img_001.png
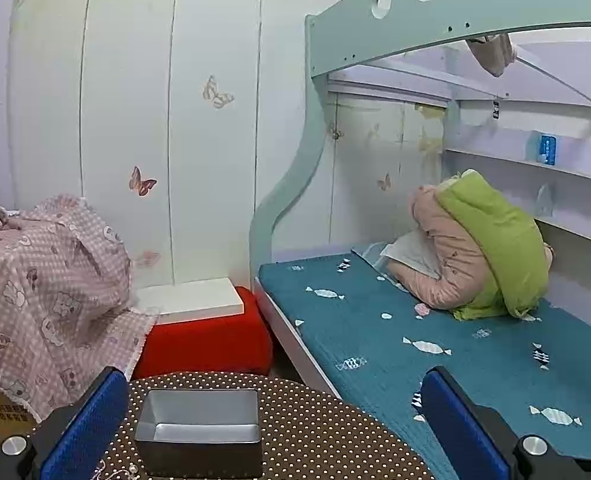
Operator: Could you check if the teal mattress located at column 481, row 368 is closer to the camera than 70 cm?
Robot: Nope
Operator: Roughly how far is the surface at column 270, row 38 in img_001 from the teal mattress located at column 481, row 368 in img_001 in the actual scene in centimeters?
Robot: 158.2
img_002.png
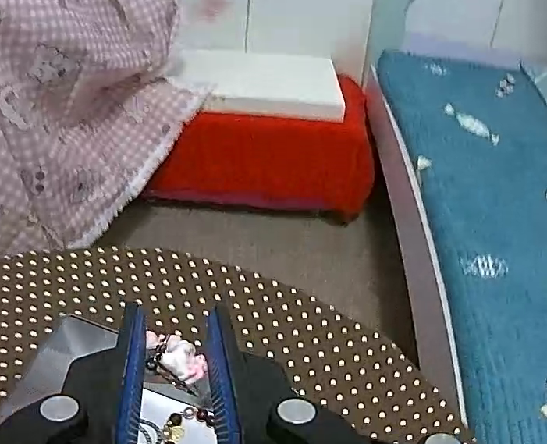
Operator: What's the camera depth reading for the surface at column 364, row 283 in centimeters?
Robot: 131.0
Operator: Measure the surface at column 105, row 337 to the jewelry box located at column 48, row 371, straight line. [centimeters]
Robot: 3.8
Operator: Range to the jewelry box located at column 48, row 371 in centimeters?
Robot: 23.1
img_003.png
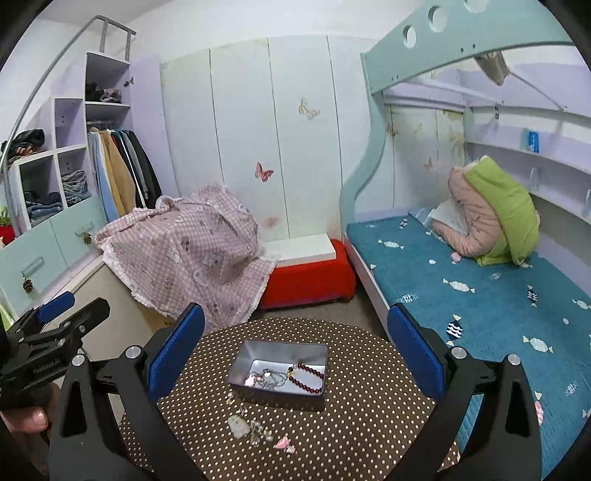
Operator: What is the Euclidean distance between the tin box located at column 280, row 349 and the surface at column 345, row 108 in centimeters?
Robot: 145.0
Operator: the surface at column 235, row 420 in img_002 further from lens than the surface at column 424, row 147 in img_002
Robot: Nope
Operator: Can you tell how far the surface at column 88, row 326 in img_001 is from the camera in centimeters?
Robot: 109.3
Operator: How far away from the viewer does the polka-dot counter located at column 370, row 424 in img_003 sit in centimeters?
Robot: 24.0
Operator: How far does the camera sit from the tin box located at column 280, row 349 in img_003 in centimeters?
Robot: 35.2
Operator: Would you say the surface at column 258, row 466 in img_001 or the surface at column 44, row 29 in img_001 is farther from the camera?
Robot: surface at column 44, row 29 in img_001
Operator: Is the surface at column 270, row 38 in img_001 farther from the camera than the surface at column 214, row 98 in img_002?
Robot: Yep
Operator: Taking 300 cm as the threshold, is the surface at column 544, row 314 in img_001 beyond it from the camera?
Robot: Nope
